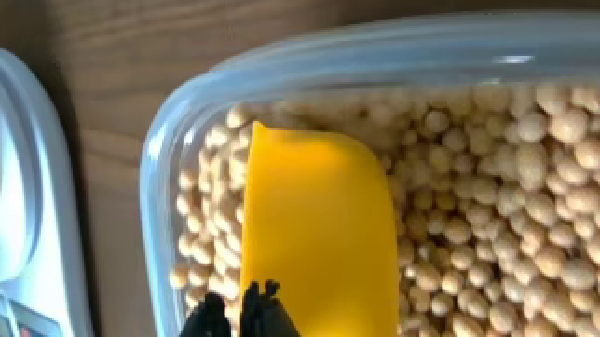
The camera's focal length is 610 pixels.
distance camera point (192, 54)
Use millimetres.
About 262 mm
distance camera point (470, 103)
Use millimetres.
About 133 mm
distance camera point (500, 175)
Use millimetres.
About 138 mm
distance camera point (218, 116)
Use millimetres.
About 172 mm
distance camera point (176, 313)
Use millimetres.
About 185 mm
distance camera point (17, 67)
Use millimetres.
About 329 mm
